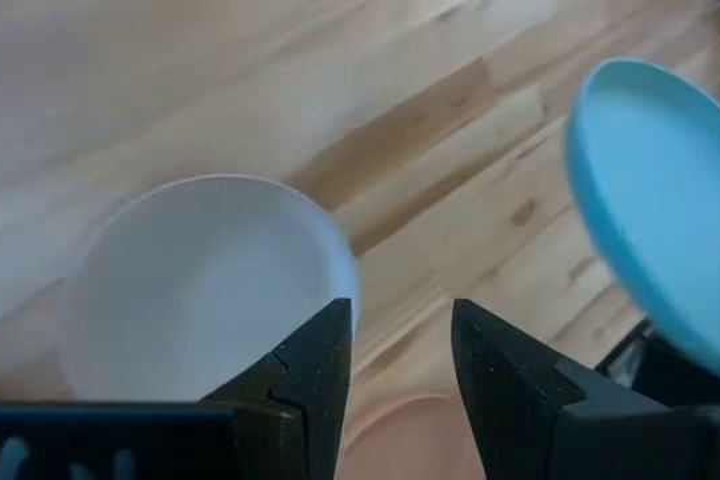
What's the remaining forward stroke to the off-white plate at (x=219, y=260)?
0.171 metres more.
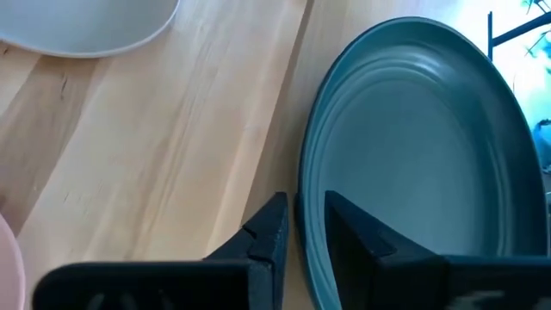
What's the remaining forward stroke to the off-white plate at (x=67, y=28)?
0.160 metres more.
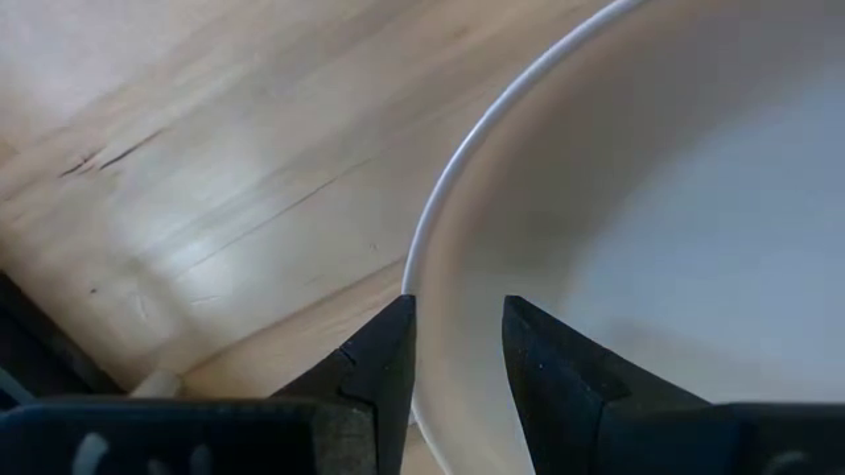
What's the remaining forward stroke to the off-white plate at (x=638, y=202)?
0.011 metres more.
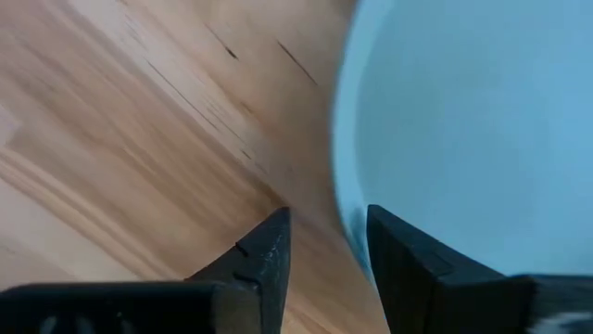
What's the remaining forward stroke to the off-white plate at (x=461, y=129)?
0.015 metres more.
